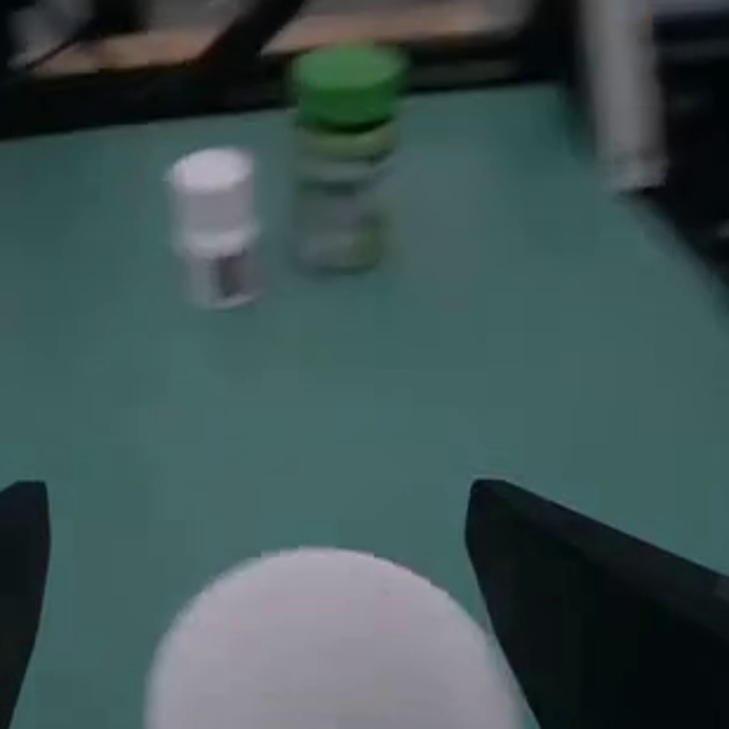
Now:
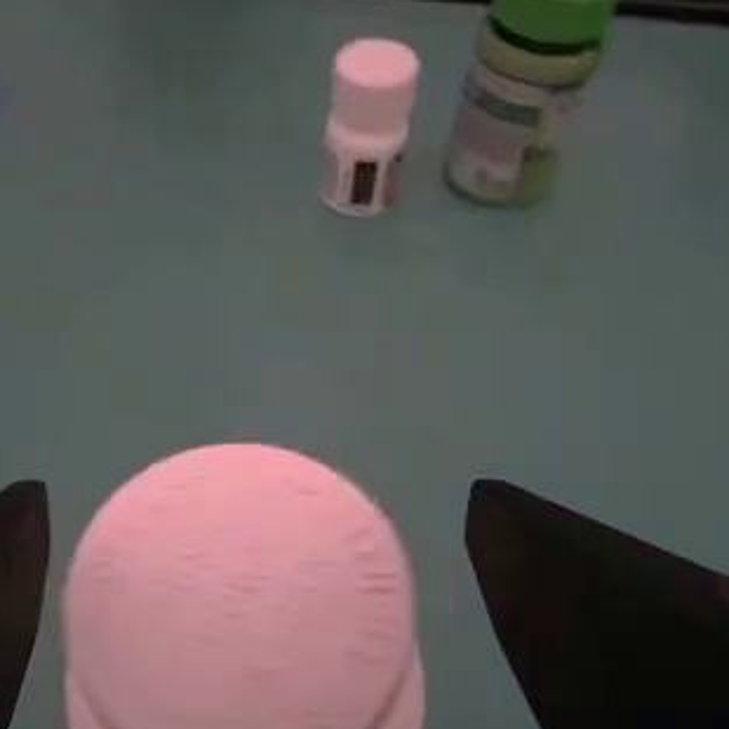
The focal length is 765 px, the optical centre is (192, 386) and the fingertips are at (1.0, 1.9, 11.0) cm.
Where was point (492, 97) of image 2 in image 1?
[319, 180]
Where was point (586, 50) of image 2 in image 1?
[385, 125]
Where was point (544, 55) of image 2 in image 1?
[353, 135]
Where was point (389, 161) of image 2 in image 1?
[247, 253]
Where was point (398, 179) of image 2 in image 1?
[260, 267]
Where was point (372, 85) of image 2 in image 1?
[214, 192]
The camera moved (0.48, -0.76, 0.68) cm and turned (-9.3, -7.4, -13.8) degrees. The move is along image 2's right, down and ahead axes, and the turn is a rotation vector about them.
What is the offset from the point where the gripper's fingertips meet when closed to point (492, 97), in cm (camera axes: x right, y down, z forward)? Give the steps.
In image 1: (319, 180)
Lens distortion: small, but the point shifts too little to triangulate reliably
Depth by eye ≈ 30.6 cm
Right of the camera ≈ 12.1 cm
Down from the camera ≈ -11.7 cm
From the fingertips = (right, down, depth) − fingertips = (12.1, -11.7, 30.6) − (1.0, 1.9, 11.0) = (11.1, -13.6, 19.6) cm
Is that point where the fingertips would close? no
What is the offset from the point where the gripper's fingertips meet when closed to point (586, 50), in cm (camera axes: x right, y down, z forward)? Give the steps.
In image 1: (385, 125)
Lens distortion: small, but the point shifts too little to triangulate reliably
Depth by eye ≈ 28.5 cm
Right of the camera ≈ 14.9 cm
Down from the camera ≈ -12.7 cm
From the fingertips = (right, down, depth) − fingertips = (14.9, -12.7, 28.5) − (1.0, 1.9, 11.0) = (13.9, -14.6, 17.5) cm
Is that point where the fingertips would close? no
